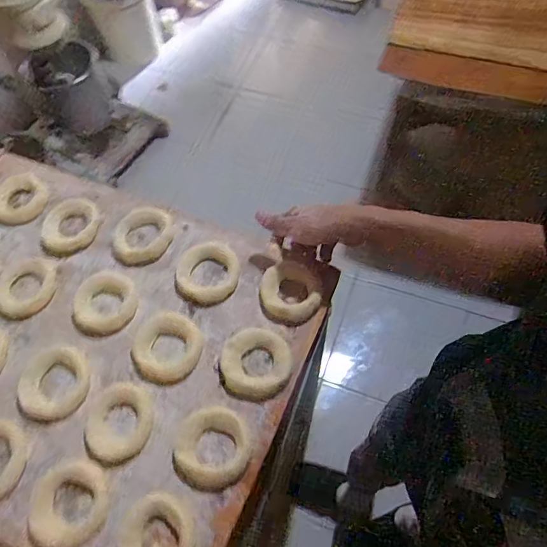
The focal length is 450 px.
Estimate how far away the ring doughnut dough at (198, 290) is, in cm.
58.3
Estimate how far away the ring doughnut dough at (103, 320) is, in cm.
56.9
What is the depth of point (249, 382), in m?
0.517
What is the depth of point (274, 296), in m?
0.553
